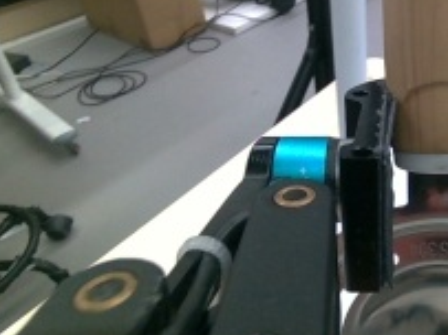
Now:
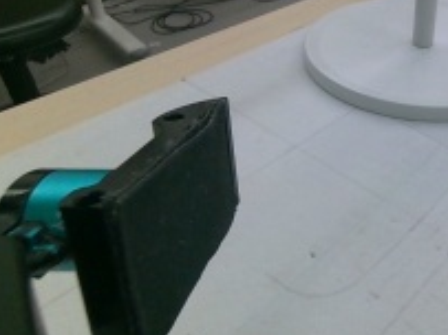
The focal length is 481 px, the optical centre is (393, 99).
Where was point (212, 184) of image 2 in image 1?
on the gripper
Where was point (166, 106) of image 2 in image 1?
out of view
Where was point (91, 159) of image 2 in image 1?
out of view
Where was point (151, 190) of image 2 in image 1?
on the gripper
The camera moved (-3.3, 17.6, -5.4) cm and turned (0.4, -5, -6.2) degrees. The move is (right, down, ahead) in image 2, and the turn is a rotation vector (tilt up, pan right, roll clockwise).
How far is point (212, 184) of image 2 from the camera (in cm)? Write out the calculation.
In image 1: it moves with the camera, so can't triangulate
Depth by eye ≈ 8.8 cm
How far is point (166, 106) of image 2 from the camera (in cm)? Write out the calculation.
In image 1: out of view, so can't triangulate
Depth by eye ≈ 34.7 cm
